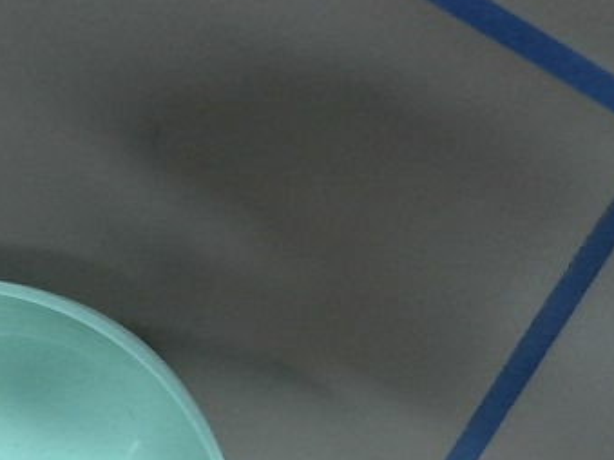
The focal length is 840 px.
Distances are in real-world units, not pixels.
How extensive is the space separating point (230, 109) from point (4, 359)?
0.356ft

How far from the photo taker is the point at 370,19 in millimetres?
273

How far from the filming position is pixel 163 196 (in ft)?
0.894

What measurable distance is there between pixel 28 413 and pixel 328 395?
0.329 feet

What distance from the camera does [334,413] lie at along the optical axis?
28.1 cm

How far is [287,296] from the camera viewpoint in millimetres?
277

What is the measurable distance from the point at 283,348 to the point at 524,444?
3.43 inches

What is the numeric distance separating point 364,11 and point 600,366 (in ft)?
0.454

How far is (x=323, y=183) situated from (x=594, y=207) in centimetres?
8.7

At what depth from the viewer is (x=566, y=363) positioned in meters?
0.284

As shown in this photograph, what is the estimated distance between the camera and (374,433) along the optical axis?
282 millimetres

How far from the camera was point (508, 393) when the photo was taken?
283 millimetres

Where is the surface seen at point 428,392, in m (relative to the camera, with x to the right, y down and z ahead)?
(0.041, 0.054, 0.282)

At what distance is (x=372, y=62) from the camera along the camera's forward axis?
0.274 metres

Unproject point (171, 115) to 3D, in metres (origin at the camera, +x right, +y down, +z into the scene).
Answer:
(-0.044, -0.037, 0.271)

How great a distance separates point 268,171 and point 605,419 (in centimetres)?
13.9

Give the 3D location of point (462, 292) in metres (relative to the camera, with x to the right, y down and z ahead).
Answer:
(0.051, 0.021, 0.281)

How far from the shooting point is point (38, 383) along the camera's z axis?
265 mm
